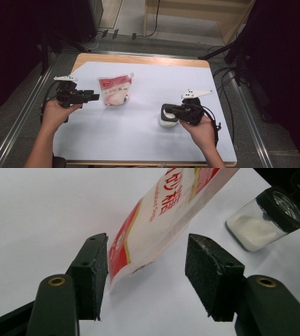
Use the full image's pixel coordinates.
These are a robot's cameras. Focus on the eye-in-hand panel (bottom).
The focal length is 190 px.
In this image, is the jar at pixel (265, 219) narrower than 0.17 m? Return JSON. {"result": true}
Need the closer of the pouch at pixel (171, 202) and the jar at pixel (265, 219) to the camera. Return JSON. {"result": "pouch"}
Let me check the distance from the pouch at pixel (171, 202) to the jar at pixel (265, 219). Answer in meters. Return JSON. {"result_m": 0.228}
